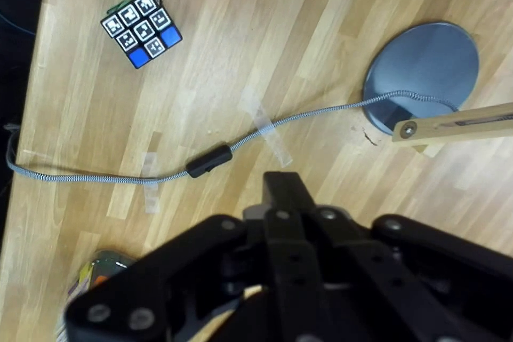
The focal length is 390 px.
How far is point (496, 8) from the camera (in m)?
0.45
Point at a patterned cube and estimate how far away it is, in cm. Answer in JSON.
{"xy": [138, 25], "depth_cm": 36.0}
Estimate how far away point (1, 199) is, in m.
1.27
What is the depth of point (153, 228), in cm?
53.7
